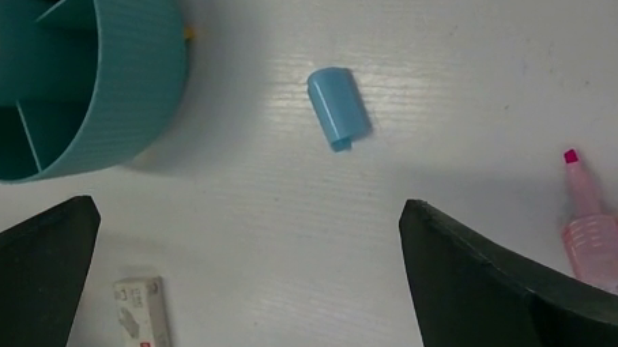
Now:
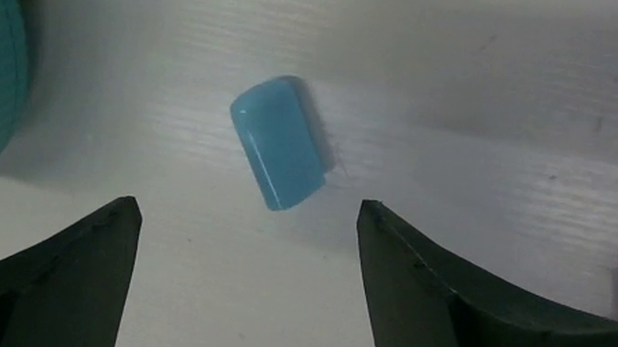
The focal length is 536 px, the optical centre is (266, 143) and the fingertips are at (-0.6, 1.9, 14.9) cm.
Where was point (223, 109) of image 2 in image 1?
[302, 96]
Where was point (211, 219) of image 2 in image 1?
[292, 178]
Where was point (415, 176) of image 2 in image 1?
[423, 126]
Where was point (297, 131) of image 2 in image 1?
[347, 93]
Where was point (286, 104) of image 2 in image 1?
[339, 77]
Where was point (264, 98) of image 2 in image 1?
[326, 73]
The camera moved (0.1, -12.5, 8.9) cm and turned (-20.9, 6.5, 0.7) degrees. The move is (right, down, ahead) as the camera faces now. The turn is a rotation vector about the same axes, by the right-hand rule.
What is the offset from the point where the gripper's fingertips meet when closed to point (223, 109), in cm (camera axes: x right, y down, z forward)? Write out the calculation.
In image 1: (302, 96)
Lens distortion: small
With the camera's turn undone = (302, 96) rotated by (20.9, -6.5, -0.7) degrees = (239, -118)
Shift in y = -118 - 109 = -227 px
Pixels from centre = -118 - 143 = -261 px
Depth = (focal length × move down - pixels from centre × move ahead) / shift = (536 × (-12.5) - (-261) × 8.9) / (-227) = (-6700 - (-2322.9)) / (-227) = -4377.1 / (-227) = 19.3 cm
Right of the camera = (x - centre x) × depth / focal length = (223 - 266) × 19.3 / 536 = -1.5 cm
Down from the camera = (y - centre y) × depth / focal length = (109 - 143) × 19.3 / 536 = -1.2 cm
From the fingertips = (right, down, depth) - fingertips = (-1.5, -1.2, 19.3) - (-0.6, 1.9, 14.9) = (-0.9, -3.1, 4.4) cm
Is that point where the fingertips would close? no
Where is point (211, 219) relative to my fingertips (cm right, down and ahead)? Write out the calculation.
In image 1: (292, 178)
Lens distortion: small
With the camera's turn undone = (292, 178) rotated by (20.9, -6.5, -0.7) degrees = (229, -23)
Shift in y = -23 - 219 = -242 px
Pixels from centre = -23 - 143 = -166 px
Depth = (focal length × move down - pixels from centre × move ahead) / shift = (536 × (-12.5) - (-166) × 8.9) / (-242) = (-6700 - (-1477.4)) / (-242) = -5222.6 / (-242) = 21.6 cm
Right of the camera = (x - centre x) × depth / focal length = (211 - 266) × 21.6 / 536 = -2.2 cm
Down from the camera = (y - centre y) × depth / focal length = (219 - 143) × 21.6 / 536 = 3.1 cm
From the fingertips = (right, down, depth) - fingertips = (-2.2, 3.1, 21.6) - (-0.6, 1.9, 14.9) = (-1.6, 1.2, 6.7) cm
Is that point where the fingertips would close? no
